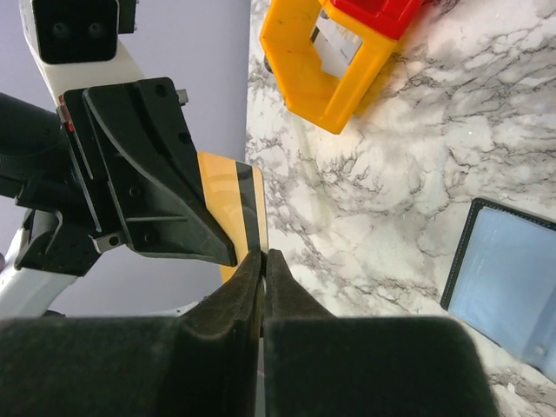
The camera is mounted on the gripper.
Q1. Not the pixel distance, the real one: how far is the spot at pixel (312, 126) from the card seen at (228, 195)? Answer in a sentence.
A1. The Euclidean distance from the spot at pixel (312, 126) to the card seen at (228, 195) measures 36.8 centimeters.

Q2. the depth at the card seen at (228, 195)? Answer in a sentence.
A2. The distance between the camera and the card seen at (228, 195) comes out to 16.1 centimeters.

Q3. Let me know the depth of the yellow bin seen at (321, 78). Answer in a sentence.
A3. The yellow bin seen at (321, 78) sits 43.4 centimeters from the camera.

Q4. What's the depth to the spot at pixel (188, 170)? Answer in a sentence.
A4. The camera sees the spot at pixel (188, 170) at a depth of 18.9 centimeters.

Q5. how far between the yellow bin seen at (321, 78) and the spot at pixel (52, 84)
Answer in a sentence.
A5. A straight line from the yellow bin seen at (321, 78) to the spot at pixel (52, 84) would be 31.9 centimeters long.

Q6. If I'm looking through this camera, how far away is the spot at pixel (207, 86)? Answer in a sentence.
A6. The depth at the spot at pixel (207, 86) is 74.4 centimeters.

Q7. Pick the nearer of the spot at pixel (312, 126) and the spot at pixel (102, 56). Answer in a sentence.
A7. Between the spot at pixel (102, 56) and the spot at pixel (312, 126), the nearer to the camera turns out to be the spot at pixel (102, 56).

